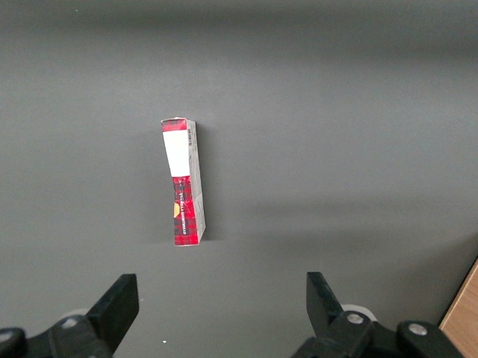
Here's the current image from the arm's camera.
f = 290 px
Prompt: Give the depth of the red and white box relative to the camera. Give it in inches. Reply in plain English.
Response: Approximately 17.2 in.

